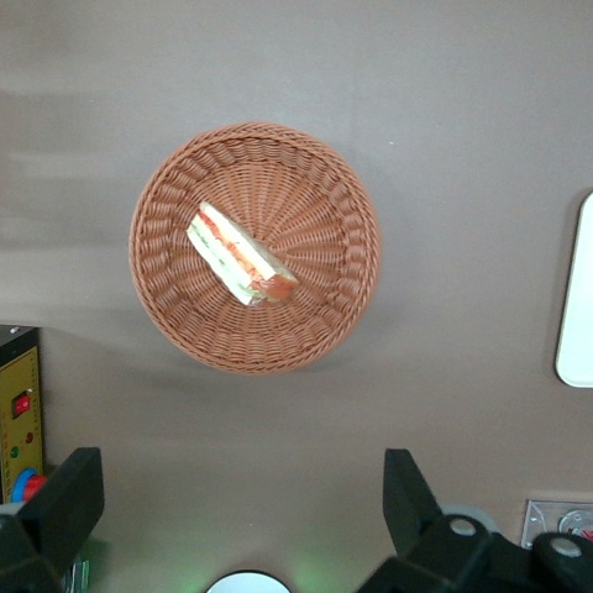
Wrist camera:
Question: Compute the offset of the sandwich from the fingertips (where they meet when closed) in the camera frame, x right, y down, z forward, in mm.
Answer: -34, -103, 349

